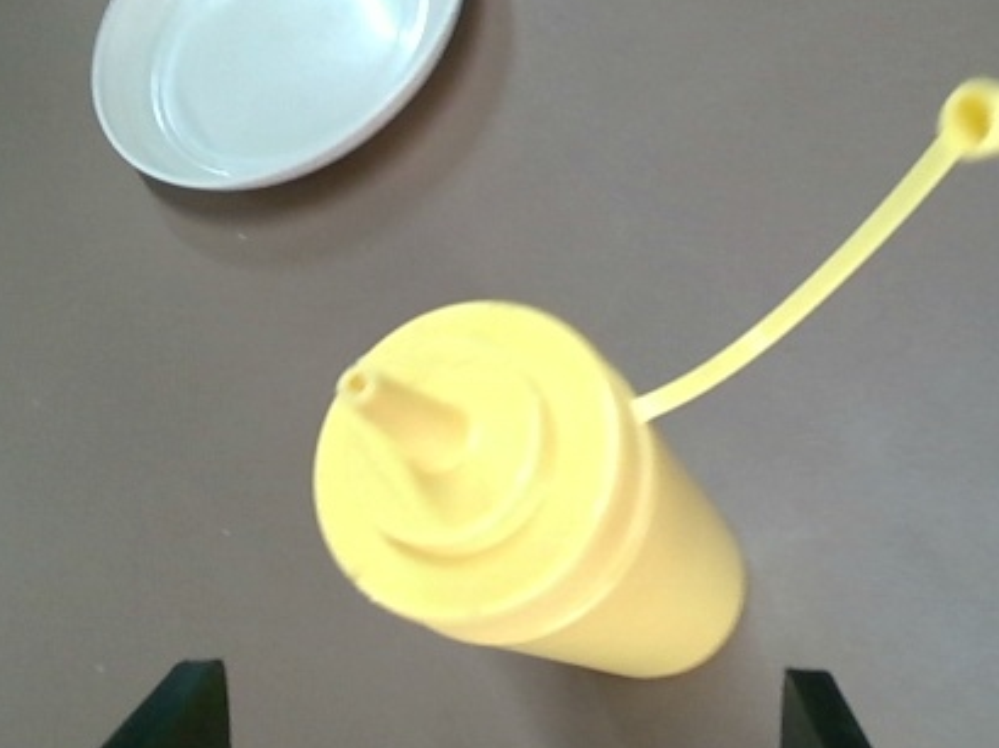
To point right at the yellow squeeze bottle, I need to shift 0.0 centimeters left and 3.4 centimeters up.
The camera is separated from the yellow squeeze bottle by 15.7 centimeters.
